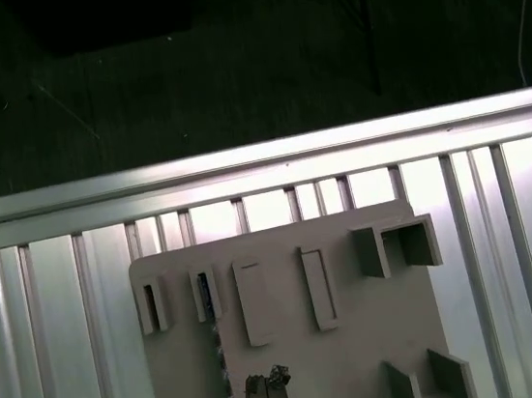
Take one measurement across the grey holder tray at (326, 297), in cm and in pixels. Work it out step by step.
Real span ≈ 20.6 cm
Edges: (155, 389), (440, 324)
Apparent span = sqrt((440 - 155)^2 + (389 - 324)^2) = 292 px
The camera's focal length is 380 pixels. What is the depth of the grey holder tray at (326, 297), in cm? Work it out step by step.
Distance = focal length * real span / apparent span = 380 * 20.6 / 292 = 26.8 cm
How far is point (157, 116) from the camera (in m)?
1.089
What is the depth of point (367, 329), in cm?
26.8
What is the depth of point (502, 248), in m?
0.280
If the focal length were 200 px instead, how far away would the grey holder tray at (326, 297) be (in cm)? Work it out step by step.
Distance = focal length * real span / apparent span = 200 * 20.6 / 292 = 14.1 cm
